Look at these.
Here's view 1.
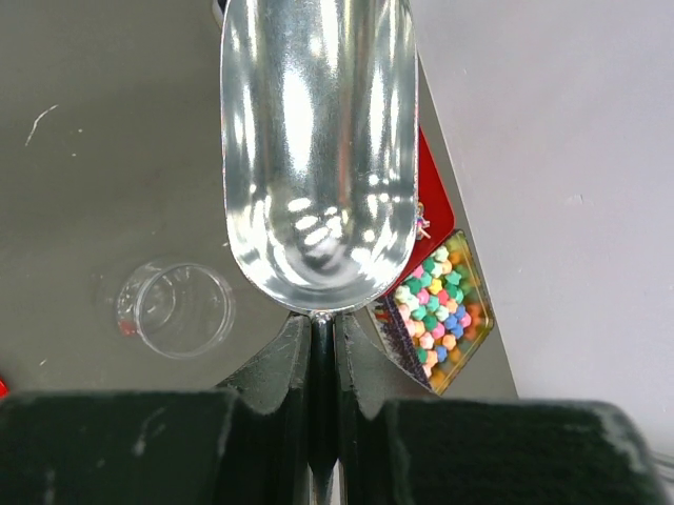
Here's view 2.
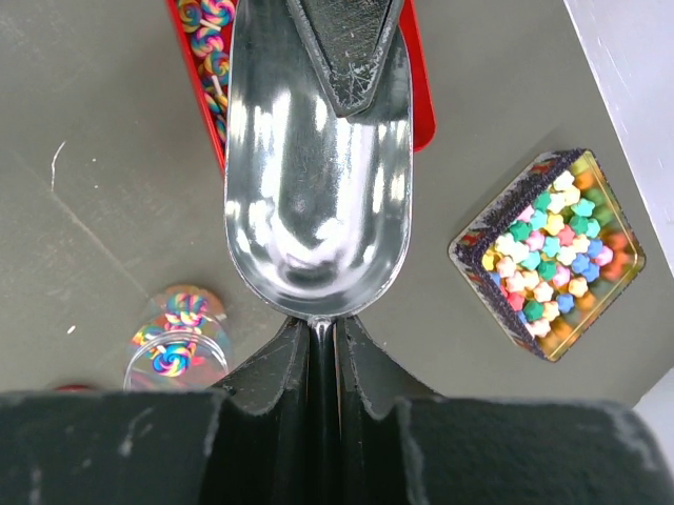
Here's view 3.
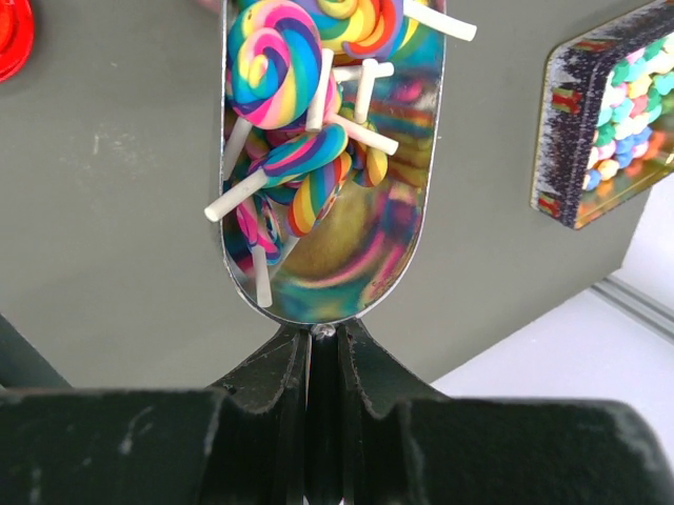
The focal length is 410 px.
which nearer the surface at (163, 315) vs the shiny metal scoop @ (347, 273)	the shiny metal scoop @ (347, 273)
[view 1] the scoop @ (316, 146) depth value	11.8cm
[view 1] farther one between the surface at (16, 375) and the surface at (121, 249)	the surface at (121, 249)
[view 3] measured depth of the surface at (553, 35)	33.7cm
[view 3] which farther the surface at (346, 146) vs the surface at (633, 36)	the surface at (633, 36)
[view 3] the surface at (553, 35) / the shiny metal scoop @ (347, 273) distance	32.7cm
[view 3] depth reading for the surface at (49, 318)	25.8cm
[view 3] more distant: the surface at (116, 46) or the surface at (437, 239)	the surface at (437, 239)
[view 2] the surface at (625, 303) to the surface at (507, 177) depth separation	8.9cm
